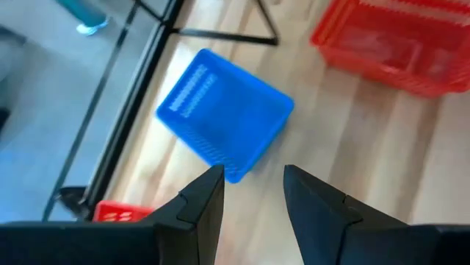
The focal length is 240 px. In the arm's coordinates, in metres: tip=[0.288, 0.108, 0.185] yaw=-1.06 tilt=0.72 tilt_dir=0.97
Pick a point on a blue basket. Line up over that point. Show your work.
Blue basket: at (222, 110)
Going straight down, the gripper lands at: (306, 192)
Gap right in the image ≈ -0.109 m
Gap up in the image ≈ 0.121 m
Image right, in the arm's axes = (cos(yaw), sin(yaw)) = (cos(-1.06), sin(-1.06)) = (0.489, -0.872)
Image up, in the arm's axes = (-sin(yaw), cos(yaw)) = (0.872, 0.489)
Move = gap right × image right + gap up × image up = -0.109 × (0.489, -0.872) + 0.121 × (0.872, 0.489) = (0.052, 0.154) m
New position = tip + move = (0.288, 0.108) + (0.052, 0.154) = (0.340, 0.262) m
Distance to move = √(0.052² + 0.154²) = 0.163 m
Lined up before moving (within 0.02 m)? 0.163 ≥ 0.02, so no
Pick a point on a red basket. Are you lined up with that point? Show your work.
Red basket: at (397, 40)
Going straight down, the gripper lands at: (306, 192)
Gap right in the image ≈ 0.124 m
Gap up in the image ≈ 0.179 m
Image right, in the arm's axes = (cos(yaw), sin(yaw)) = (cos(-1.06), sin(-1.06)) = (0.489, -0.872)
Image up, in the arm's axes = (-sin(yaw), cos(yaw)) = (0.872, 0.489)
Move = gap right × image right + gap up × image up = 0.124 × (0.489, -0.872) + 0.179 × (0.872, 0.489) = (0.217, -0.021) m
New position = tip + move = (0.288, 0.108) + (0.217, -0.021) = (0.505, 0.087) m
Distance to move = √(0.217² + (-0.021)²) = 0.218 m
Lined up (within 0.02 m)? 0.218 ≥ 0.02, so no
